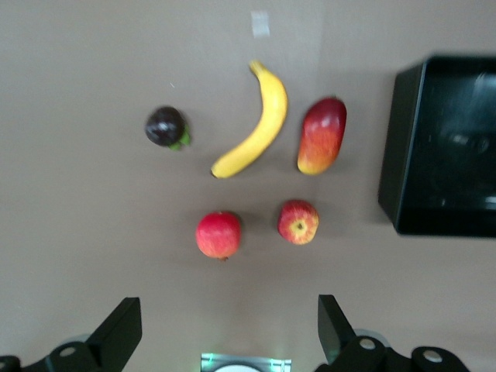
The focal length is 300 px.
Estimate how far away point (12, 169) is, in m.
0.536
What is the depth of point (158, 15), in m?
0.446
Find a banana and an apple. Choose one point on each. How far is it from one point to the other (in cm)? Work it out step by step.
Banana: at (256, 132), depth ≈ 45.9 cm
Apple: at (298, 221), depth ≈ 47.7 cm
Gap in the image plane ≈ 15.4 cm
Depth gap = 47.7 − 45.9 = 1.8 cm
Total distance = √(gap in the image plane² + depth gap²) = √(15.4² + 1.8²) = 15.5 cm
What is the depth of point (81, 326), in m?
0.644
